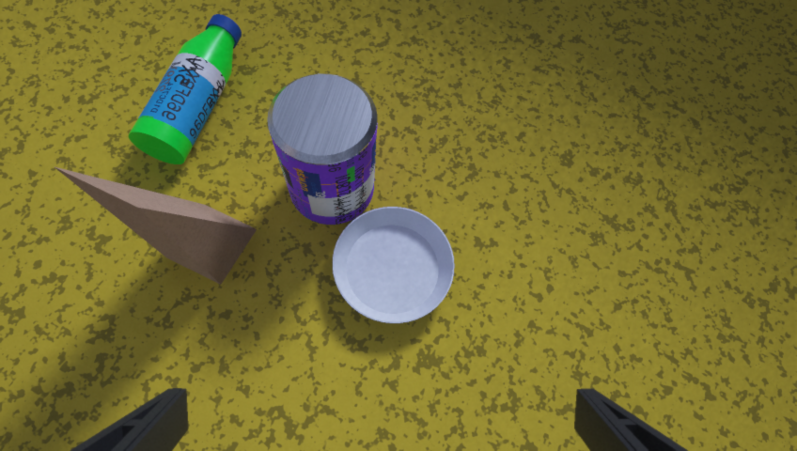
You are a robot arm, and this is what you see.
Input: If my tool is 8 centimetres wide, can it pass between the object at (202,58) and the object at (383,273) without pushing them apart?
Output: yes
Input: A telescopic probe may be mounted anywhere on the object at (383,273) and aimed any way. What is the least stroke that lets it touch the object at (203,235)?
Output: around 7 centimetres
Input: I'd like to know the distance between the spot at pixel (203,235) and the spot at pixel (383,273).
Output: around 14 centimetres
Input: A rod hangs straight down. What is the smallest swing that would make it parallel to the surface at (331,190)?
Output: around 0°
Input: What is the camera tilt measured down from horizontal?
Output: around 67°
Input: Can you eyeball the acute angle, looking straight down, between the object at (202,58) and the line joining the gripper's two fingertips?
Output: around 75°
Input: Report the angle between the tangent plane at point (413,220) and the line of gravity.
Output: around 32°
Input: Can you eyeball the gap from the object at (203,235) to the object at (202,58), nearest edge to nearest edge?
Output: around 4 centimetres
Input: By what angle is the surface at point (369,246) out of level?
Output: around 0°
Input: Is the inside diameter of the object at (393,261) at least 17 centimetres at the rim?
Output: no
